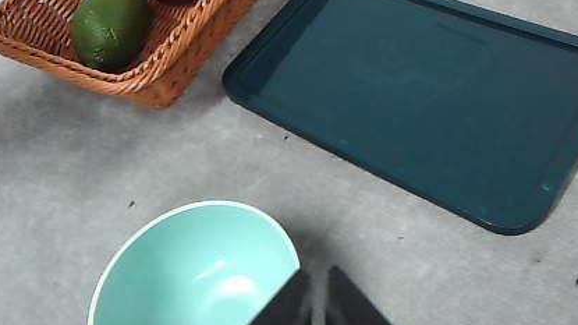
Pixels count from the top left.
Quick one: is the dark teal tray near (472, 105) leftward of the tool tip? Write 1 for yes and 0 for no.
0

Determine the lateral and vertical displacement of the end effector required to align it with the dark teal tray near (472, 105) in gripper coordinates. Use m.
0.109 to the right, 0.065 down

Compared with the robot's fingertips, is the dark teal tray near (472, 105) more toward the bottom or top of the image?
top

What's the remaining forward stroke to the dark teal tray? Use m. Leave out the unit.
0.310

